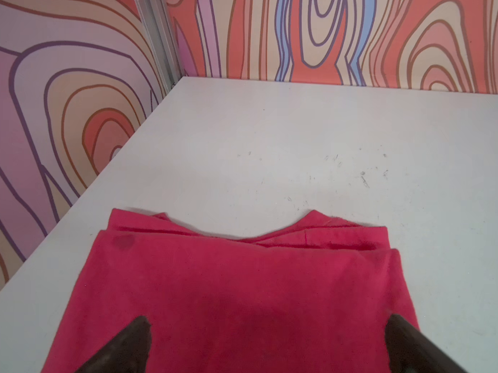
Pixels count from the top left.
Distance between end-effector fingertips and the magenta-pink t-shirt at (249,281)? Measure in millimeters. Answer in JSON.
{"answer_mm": 102}

